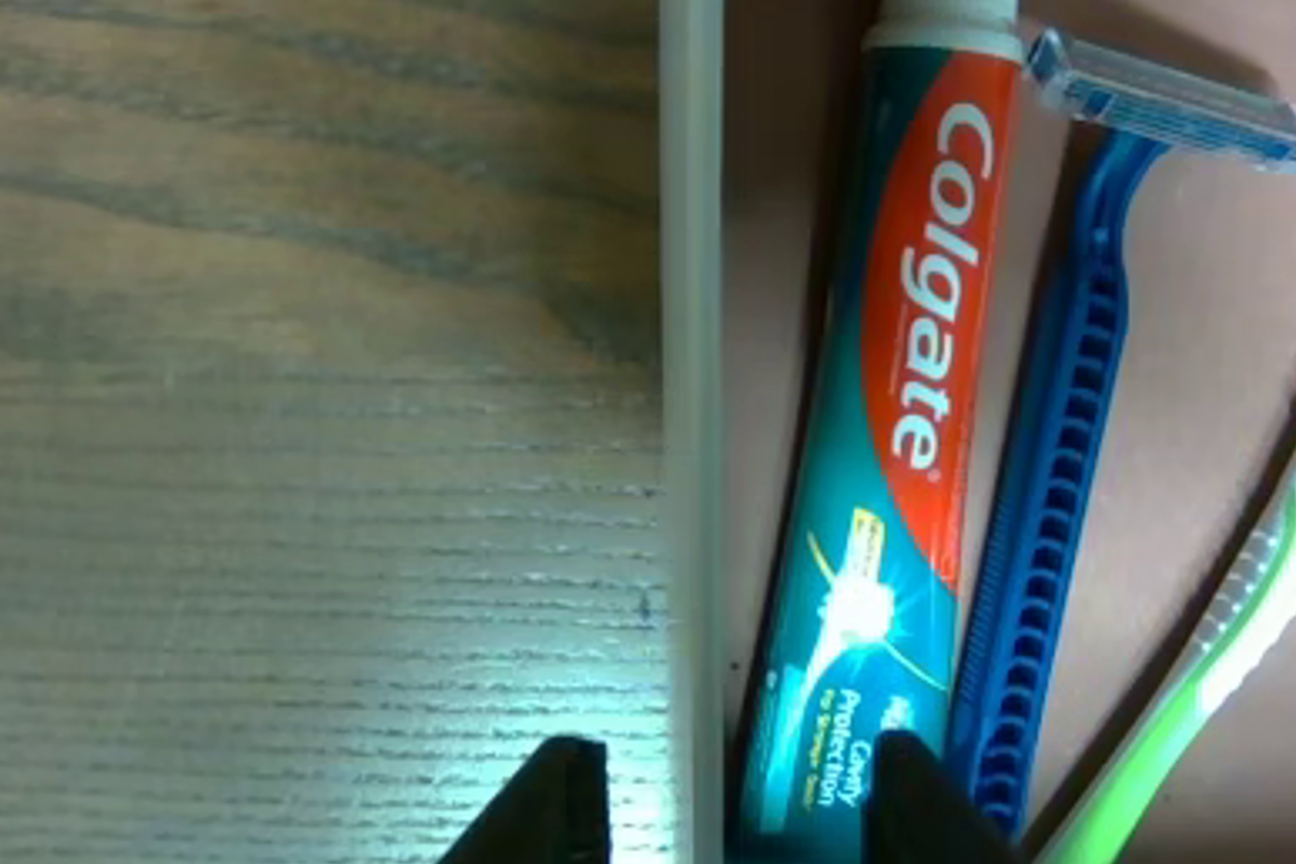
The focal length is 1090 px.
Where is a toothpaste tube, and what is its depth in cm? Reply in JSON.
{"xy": [869, 574], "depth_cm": 14.5}
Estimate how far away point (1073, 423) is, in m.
0.16
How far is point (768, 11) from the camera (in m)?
0.15
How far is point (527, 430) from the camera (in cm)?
16.0
